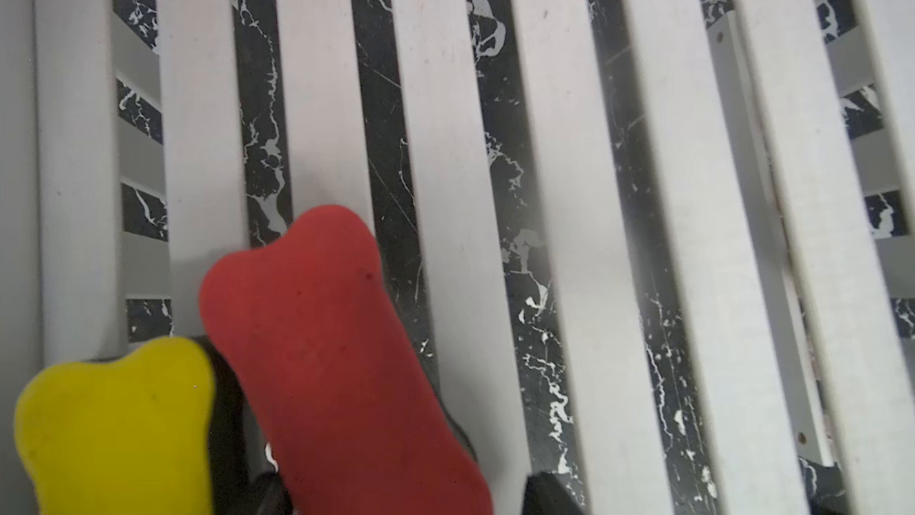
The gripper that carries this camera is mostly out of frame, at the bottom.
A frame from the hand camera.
How far away from the viewer does the separate red eraser near <387, 484> sit?
=> 8.8 centimetres
How far away from the viewer does the yellow eraser near <110, 422> sit?
=> 8.9 centimetres
How far laterally do the gripper fingers have to travel to be aligned with the yellow eraser near <110, 422>?
=> 5.8 centimetres left
